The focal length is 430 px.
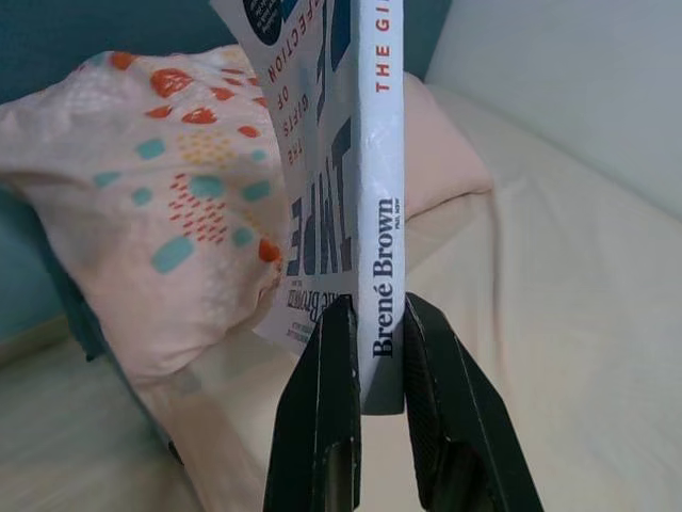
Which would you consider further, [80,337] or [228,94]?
[80,337]

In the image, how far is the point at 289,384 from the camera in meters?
0.075

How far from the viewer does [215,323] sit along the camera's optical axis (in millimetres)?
408

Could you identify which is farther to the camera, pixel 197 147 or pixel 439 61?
pixel 439 61

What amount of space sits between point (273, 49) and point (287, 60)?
1.6 centimetres

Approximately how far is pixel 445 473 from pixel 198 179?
383 millimetres

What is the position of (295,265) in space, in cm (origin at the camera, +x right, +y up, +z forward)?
(-2.0, -0.6, 18.5)

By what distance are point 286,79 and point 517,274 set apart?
49.0cm

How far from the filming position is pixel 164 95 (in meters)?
0.460

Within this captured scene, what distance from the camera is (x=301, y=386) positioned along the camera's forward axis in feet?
0.245

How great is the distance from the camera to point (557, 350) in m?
0.510

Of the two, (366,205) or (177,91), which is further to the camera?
(177,91)

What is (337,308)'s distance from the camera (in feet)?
0.307

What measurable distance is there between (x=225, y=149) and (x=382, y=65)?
1.168ft

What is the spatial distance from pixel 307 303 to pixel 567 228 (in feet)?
2.190

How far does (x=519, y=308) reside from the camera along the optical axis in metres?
0.545

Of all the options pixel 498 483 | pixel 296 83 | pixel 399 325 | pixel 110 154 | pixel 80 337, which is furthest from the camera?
pixel 80 337

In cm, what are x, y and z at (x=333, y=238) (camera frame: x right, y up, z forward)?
(-0.2, 0.4, 11.8)

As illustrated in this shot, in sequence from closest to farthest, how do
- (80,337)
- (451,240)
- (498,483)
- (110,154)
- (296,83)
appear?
(498,483)
(296,83)
(110,154)
(451,240)
(80,337)

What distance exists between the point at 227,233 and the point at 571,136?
0.795m

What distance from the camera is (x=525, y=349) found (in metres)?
0.502

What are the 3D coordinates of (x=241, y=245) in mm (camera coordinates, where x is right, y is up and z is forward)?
(-93, 5, 403)

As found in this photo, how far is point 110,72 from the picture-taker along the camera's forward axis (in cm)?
46.4
